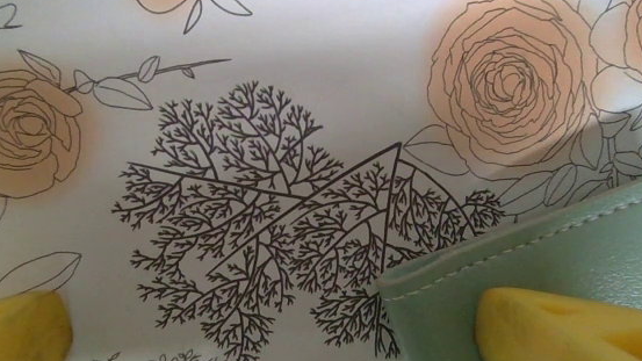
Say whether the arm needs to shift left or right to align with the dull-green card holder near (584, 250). Going by the photo, right.
